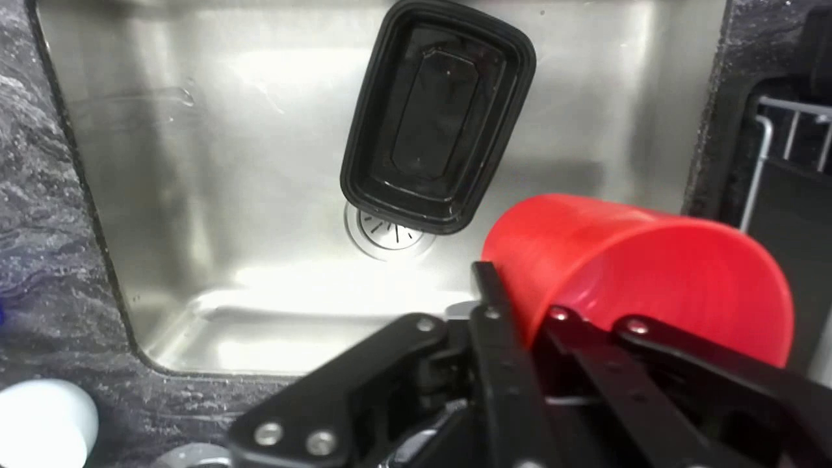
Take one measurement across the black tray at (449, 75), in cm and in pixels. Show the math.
Real size ≈ 16.1 cm
Opposite edges: (361, 90), (508, 141)
Apparent size = sqrt((508 - 361)^2 + (141 - 90)^2) = 156 px
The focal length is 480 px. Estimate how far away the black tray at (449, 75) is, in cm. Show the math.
Depth = focal length * real size / apparent size = 480 * 16.1 / 156 = 49.5 cm
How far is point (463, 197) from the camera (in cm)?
54.4
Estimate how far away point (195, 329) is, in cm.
59.2
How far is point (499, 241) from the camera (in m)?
0.17
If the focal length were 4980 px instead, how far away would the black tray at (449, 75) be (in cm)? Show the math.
Depth = focal length * real size / apparent size = 4980 * 16.1 / 156 = 514.0 cm
